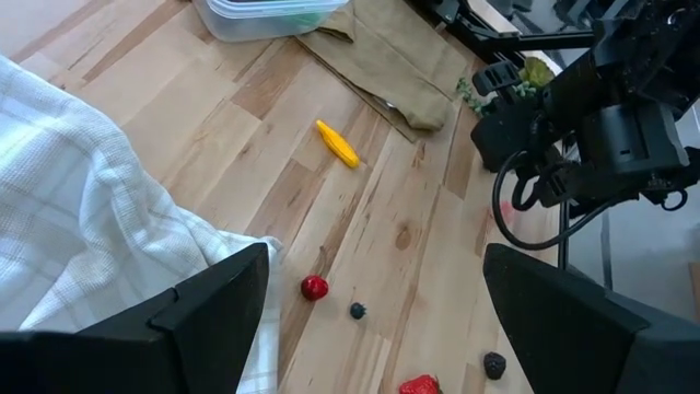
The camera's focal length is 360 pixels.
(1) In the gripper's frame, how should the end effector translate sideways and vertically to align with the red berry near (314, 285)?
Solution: Left: 44 millimeters, down: 121 millimeters.
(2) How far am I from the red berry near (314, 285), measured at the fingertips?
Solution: Roughly 214 millimeters.
